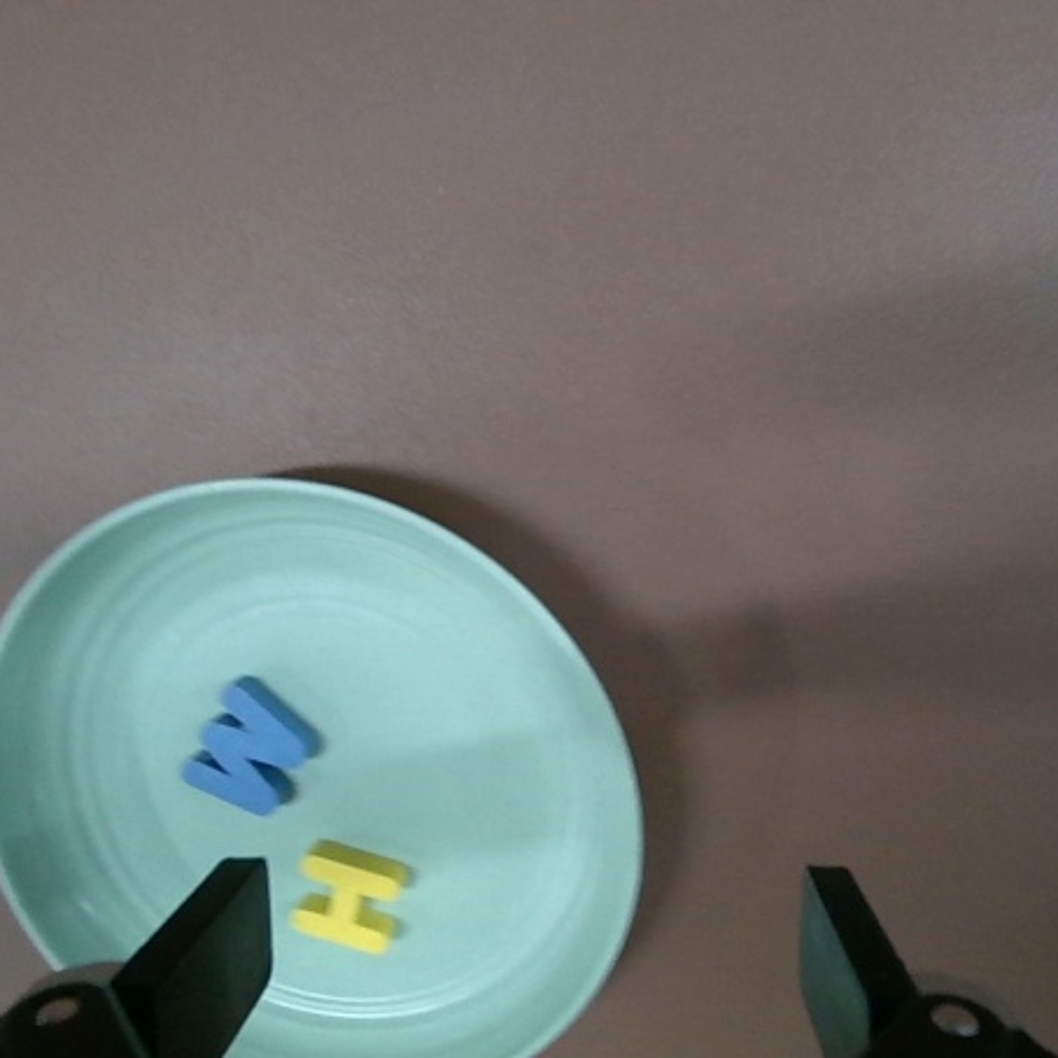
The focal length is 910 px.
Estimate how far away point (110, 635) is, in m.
0.272
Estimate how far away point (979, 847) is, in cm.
26.8
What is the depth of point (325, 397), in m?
0.257
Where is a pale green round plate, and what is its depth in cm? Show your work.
Pixel: (492, 674)
Endpoints: (23, 585), (596, 994)
Span in pixels = √((596 - 23)² + (994 - 585)²) = 704 px
Physical span ≈ 19.8 cm
Depth = focal length · physical span / span in pixels = 910 · 19.8 / 704 = 25.6 cm
